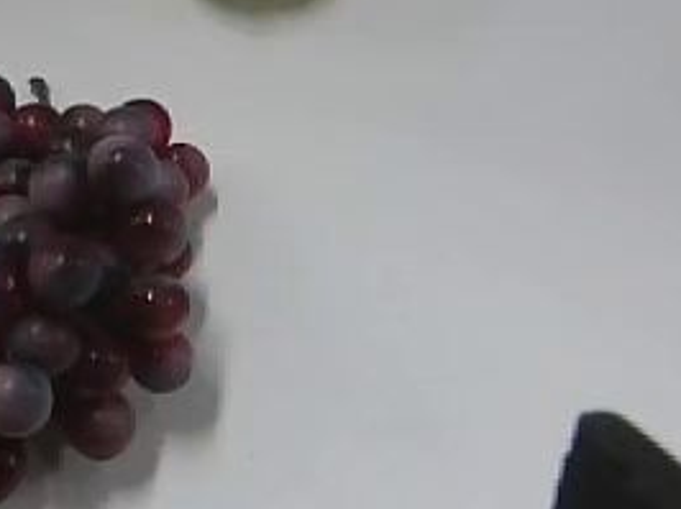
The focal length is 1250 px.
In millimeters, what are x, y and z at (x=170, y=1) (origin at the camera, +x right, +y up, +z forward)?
(-60, 90, 443)

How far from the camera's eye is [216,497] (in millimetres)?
357

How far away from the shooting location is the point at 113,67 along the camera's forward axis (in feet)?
1.395

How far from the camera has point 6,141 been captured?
35.9 centimetres

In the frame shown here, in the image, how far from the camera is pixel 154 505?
0.353 metres

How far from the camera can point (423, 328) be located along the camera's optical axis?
1.298ft

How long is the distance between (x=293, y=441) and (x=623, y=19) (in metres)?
0.212

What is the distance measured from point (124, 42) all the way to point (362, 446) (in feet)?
0.540

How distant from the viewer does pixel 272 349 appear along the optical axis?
0.383 meters

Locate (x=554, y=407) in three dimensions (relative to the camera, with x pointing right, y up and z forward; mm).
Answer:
(65, -47, 390)

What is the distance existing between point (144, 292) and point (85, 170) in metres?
0.036

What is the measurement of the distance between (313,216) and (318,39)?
0.241 feet

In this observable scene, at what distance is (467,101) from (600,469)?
342mm

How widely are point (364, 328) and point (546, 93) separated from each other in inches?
4.67

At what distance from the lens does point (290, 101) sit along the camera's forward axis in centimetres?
43.1

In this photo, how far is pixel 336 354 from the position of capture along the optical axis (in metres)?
0.386

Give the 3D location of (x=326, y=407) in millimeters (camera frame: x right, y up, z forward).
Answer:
(-4, -46, 377)

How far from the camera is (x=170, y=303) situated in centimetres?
33.0
